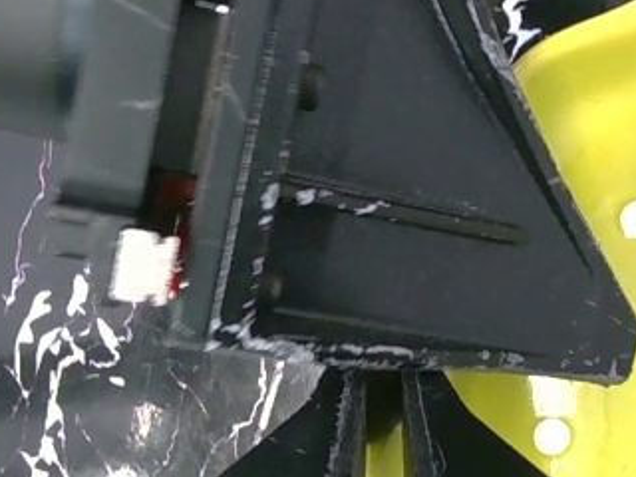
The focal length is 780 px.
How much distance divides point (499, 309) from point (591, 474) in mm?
48

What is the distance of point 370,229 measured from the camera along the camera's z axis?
122 mm

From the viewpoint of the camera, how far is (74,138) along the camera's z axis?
102 mm

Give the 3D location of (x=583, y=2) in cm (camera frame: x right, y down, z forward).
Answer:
(7.7, -6.8, 22.1)

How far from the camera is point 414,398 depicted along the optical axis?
0.114 metres

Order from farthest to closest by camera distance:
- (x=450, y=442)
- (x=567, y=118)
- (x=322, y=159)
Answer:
(x=567, y=118)
(x=322, y=159)
(x=450, y=442)

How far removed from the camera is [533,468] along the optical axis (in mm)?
85

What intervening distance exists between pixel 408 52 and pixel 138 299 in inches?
2.16

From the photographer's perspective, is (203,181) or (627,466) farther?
(627,466)

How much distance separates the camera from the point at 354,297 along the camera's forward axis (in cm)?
12.2

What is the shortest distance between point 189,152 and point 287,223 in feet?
0.059

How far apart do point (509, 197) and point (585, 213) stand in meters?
0.031

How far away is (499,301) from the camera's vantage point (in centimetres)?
13.0

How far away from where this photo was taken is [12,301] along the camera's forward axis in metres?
0.304

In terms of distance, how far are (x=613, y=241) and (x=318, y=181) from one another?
6.7 centimetres

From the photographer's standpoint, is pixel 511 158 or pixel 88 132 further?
pixel 511 158

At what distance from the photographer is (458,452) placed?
0.294ft

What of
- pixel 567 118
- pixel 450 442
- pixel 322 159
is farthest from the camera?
pixel 567 118

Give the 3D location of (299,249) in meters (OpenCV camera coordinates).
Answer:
(-0.003, 0.002, 0.119)

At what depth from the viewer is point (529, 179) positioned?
0.128 m

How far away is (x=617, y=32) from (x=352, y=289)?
0.226 ft

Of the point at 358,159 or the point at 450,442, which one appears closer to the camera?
the point at 450,442

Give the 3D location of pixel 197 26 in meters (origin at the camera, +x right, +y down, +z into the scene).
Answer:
(-0.016, -0.029, 0.109)
